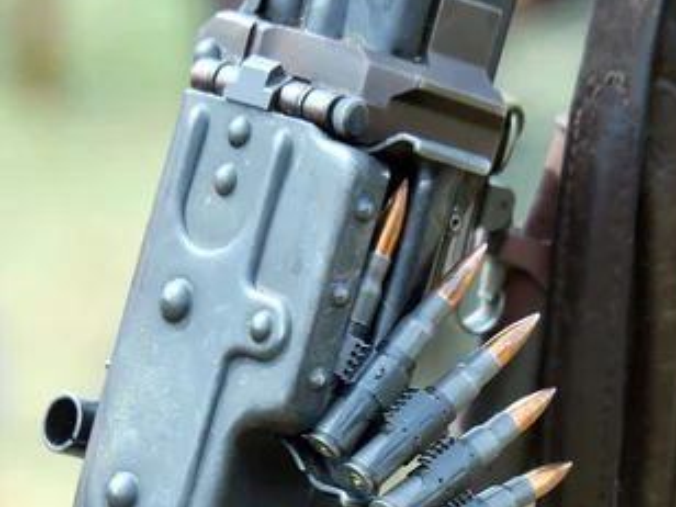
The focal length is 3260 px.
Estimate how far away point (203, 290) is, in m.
0.968
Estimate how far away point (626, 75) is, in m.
1.130
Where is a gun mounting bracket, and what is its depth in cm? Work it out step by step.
Location: (374, 84)
Edge pixels: (196, 53), (510, 108)
Apparent size = sqrt((510 - 196)**2 + (108 - 53)**2) = 319 px
Real size ~ 9.5 cm
Distance from the camera = focal length * real size / apparent size = 3260 * 9.5 / 319 = 97.1 cm
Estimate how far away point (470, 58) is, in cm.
98.2
